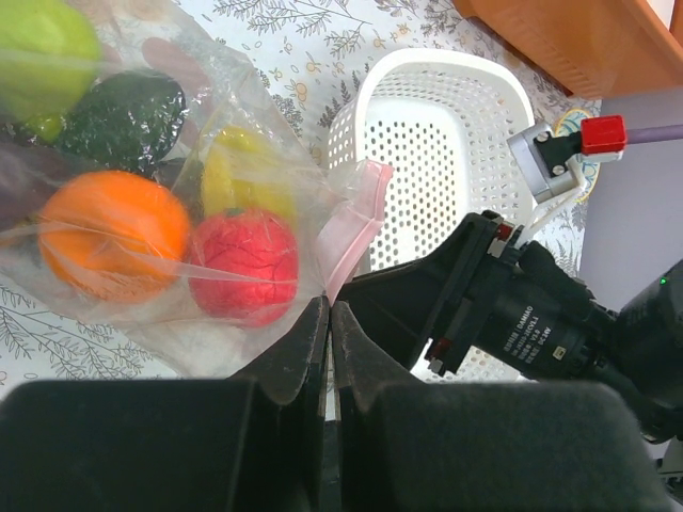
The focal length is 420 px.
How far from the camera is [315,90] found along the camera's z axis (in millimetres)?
397

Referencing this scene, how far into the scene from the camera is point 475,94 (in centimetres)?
43.9

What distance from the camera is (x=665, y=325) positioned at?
0.17 meters

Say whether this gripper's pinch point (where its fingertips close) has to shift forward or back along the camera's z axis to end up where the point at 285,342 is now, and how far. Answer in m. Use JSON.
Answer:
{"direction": "back", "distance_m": 0.048}

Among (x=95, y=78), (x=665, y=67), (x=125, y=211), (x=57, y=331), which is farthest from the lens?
(x=665, y=67)

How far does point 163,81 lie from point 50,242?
11.5 cm

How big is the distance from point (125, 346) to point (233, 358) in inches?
3.33

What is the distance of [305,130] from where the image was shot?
395 mm

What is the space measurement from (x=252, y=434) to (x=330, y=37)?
0.43m

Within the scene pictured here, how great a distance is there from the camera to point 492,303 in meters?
0.22

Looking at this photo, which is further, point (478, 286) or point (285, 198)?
point (285, 198)

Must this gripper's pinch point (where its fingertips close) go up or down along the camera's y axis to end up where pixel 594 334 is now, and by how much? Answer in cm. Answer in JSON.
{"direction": "down", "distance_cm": 2.1}

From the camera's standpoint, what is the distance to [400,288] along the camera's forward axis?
0.25m

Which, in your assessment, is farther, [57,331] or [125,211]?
[57,331]

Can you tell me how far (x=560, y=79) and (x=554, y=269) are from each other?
47.0 centimetres

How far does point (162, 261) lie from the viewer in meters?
0.22

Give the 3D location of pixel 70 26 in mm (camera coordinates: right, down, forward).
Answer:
(-147, -131, 232)

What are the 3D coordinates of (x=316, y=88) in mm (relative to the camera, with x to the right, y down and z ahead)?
(-16, -164, 397)

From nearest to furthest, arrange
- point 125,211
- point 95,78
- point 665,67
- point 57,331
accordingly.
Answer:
point 125,211, point 95,78, point 57,331, point 665,67

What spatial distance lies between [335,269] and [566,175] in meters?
0.15

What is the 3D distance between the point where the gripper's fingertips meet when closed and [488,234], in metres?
0.11

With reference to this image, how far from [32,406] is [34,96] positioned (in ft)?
0.84

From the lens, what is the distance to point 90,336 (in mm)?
313

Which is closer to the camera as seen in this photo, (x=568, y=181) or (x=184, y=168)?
(x=568, y=181)

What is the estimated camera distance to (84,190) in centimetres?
21.3

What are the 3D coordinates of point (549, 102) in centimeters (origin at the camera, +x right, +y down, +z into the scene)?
(31.2, -22.7, 59.9)

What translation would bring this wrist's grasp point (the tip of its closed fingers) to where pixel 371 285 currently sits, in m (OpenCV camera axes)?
(0.026, -0.002, 0.112)
